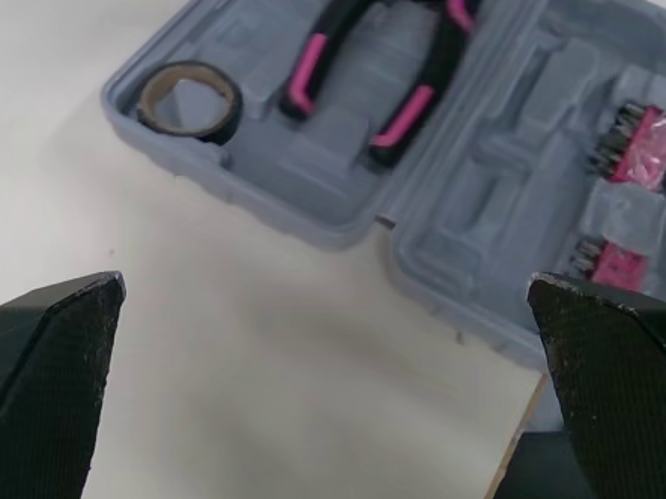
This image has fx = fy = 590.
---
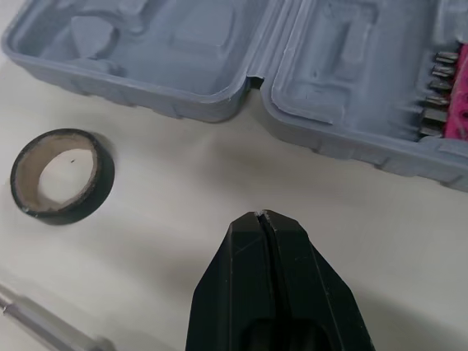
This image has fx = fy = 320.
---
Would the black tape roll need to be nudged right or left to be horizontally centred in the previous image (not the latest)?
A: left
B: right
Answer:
B
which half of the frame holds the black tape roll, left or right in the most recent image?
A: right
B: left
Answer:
B
